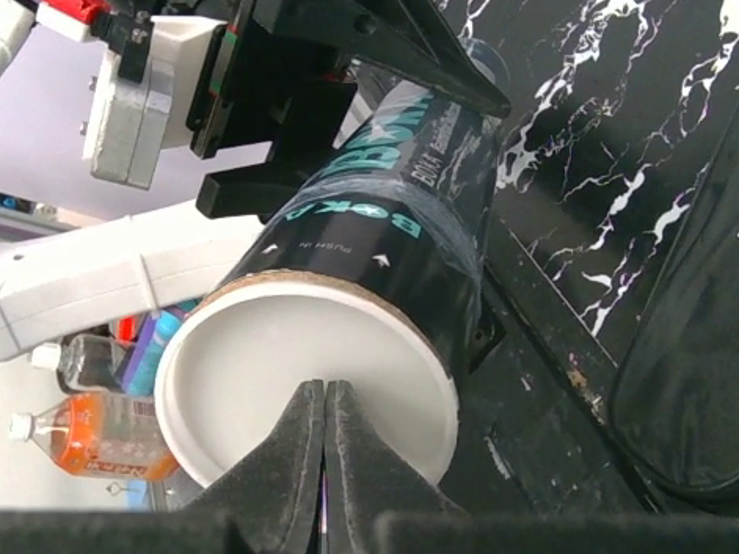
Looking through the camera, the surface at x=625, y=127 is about 0.42 m away.
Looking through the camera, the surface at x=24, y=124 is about 0.67 m away.
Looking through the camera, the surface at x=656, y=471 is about 0.33 m away.
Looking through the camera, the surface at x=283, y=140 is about 0.34 m away.
